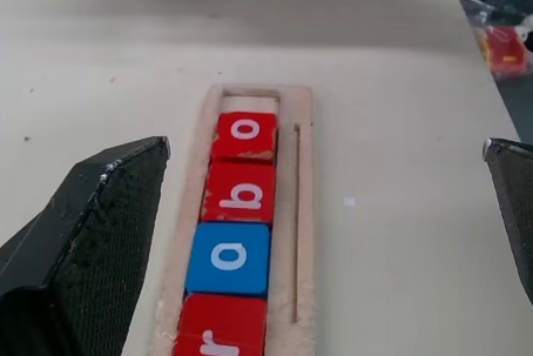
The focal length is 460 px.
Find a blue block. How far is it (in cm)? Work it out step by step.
Location: (229, 264)
Edge pixels: (190, 256), (268, 260)
Apparent size = sqrt((268 - 190)^2 + (260 - 256)^2) = 78 px
Physical size ≈ 3.1 cm
Distance = focal length * physical size / apparent size = 460 * 3.1 / 78 = 18.3 cm
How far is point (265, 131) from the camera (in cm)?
23.2
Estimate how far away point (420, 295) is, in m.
0.182
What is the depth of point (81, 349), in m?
0.064
